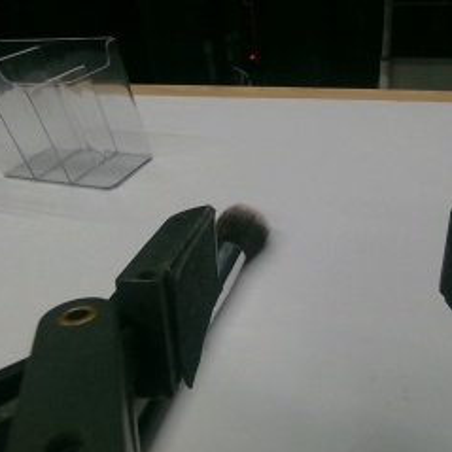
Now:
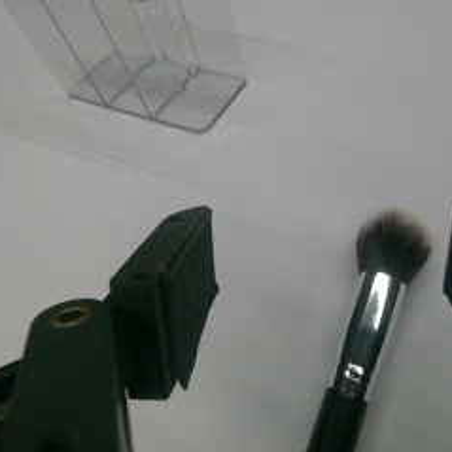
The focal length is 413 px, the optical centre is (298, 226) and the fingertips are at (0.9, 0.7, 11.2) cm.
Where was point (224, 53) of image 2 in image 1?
[136, 144]
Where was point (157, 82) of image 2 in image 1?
[81, 162]
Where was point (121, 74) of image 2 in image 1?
[53, 160]
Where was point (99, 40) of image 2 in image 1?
[40, 140]
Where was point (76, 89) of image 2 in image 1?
[13, 172]
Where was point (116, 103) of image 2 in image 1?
[44, 176]
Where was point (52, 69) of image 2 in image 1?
out of view
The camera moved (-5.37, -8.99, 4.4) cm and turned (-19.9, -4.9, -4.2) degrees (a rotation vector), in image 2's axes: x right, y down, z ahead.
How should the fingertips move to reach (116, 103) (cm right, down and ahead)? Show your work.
Same point in image 1: (44, 176)
Lens distortion: small
With the camera's turn undone = (44, 176) rotated by (19.9, 4.9, 4.2) degrees = (75, 5)
Shift in y = 5 − 103 = -98 px
Pixels from centre = 5 − 226 = -221 px
Depth = (focal length × move down − pixels from centre × move ahead) ÷ shift = (413 × (-8.99) − (-221) × 4.4) ÷ (-98) = (-3712.87 − (-972.4)) ÷ (-98) = -2740.47 ÷ (-98) = 28.0 cm
Right of the camera ≈ -12.4 cm
Down from the camera ≈ -8.5 cm
From the fingertips = (right, down, depth) − fingertips = (-12.4, -8.5, 28.0) − (0.9, 0.7, 11.2) = (-13.3, -9.2, 16.8) cm
If I closed now, would that point be between the fingertips? no
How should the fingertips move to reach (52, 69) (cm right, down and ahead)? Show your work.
Same point in image 1: out of view, so can't triangulate
Depth by eye ≈ 28.0 cm
Right of the camera ≈ -16.9 cm
Down from the camera ≈ -10.8 cm
From the fingertips = (right, down, depth) − fingertips = (-16.9, -10.8, 28.0) − (0.9, 0.7, 11.2) = (-17.8, -11.5, 16.8) cm
If I closed now, would that point be between the fingertips? no
